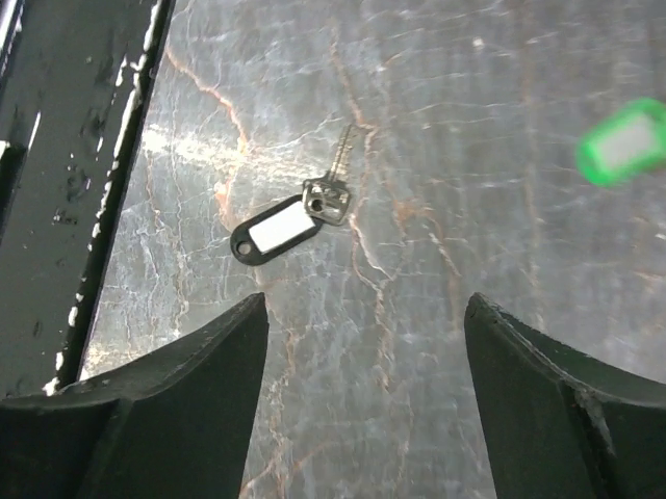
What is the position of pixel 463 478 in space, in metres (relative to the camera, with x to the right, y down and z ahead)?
(0.067, 0.117, 0.222)

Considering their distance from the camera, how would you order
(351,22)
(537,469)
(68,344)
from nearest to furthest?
(537,469)
(68,344)
(351,22)

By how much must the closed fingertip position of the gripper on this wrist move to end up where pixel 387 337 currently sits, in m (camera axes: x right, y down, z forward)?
(0.017, 0.027, 0.077)

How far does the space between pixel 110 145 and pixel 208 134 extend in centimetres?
4.6

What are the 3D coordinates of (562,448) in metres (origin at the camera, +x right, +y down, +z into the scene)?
(0.038, 0.033, 0.070)

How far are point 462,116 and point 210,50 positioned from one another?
0.136 meters

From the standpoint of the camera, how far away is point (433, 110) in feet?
0.784

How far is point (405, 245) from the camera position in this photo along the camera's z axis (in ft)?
0.758

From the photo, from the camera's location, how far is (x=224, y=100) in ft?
0.762

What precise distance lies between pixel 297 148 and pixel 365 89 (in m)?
0.049

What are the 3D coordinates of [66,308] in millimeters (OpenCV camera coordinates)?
(-123, 27, 219)

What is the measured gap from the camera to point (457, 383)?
0.226 m

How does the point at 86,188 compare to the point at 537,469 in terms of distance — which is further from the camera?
the point at 86,188

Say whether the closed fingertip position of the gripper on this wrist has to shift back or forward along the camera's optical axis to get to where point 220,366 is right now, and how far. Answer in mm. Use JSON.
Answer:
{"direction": "back", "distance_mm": 47}

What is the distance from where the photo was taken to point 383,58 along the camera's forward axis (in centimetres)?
24.0

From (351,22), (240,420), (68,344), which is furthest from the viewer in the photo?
(351,22)

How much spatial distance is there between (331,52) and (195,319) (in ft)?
0.504

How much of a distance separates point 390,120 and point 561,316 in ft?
0.459

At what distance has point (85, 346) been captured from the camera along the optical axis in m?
0.218

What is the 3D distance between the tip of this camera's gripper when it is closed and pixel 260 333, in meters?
0.035

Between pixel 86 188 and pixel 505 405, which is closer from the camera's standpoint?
pixel 505 405

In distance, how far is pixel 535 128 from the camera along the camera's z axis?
0.793ft

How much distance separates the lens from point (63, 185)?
0.734ft

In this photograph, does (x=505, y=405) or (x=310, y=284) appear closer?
(x=505, y=405)

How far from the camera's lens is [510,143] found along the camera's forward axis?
0.240 meters

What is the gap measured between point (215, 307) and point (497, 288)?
0.473 ft

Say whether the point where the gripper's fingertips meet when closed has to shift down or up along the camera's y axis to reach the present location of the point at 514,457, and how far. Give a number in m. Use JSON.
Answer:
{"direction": "down", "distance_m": 0.028}
